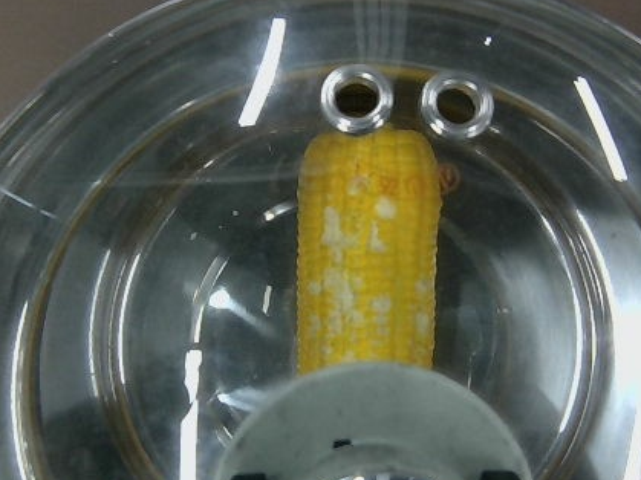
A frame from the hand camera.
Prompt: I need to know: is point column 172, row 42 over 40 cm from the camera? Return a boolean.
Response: False

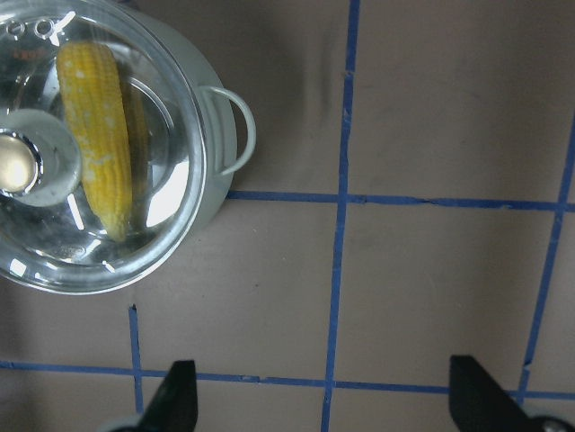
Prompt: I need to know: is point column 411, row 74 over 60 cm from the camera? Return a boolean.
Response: False

